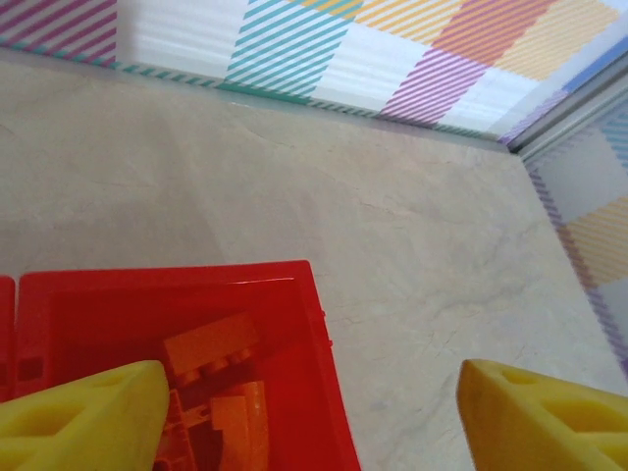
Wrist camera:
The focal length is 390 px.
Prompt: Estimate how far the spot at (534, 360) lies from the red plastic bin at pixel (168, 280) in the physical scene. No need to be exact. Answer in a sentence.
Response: The red plastic bin at pixel (168, 280) and the spot at (534, 360) are 337 mm apart.

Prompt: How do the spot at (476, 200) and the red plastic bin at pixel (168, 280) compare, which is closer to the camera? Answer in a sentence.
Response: The nearer to the camera, of the spot at (476, 200) and the red plastic bin at pixel (168, 280), is the red plastic bin at pixel (168, 280).

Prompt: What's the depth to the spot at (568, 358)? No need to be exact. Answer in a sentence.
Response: In camera coordinates, the spot at (568, 358) has a depth of 370 mm.

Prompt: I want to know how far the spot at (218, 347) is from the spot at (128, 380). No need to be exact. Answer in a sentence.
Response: The distance from the spot at (218, 347) to the spot at (128, 380) is 125 mm.

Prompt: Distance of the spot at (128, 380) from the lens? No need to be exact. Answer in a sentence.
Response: From the viewpoint of this photo, the spot at (128, 380) is 78 mm away.

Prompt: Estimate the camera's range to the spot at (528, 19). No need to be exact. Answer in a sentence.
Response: Looking through the camera, the spot at (528, 19) is about 359 mm away.

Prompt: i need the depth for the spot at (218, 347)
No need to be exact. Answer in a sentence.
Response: Relative to the camera, the spot at (218, 347) sits at a depth of 199 mm.

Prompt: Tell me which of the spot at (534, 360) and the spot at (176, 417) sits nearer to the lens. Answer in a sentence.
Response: Of the spot at (534, 360) and the spot at (176, 417), the lower depth value goes to the spot at (176, 417).

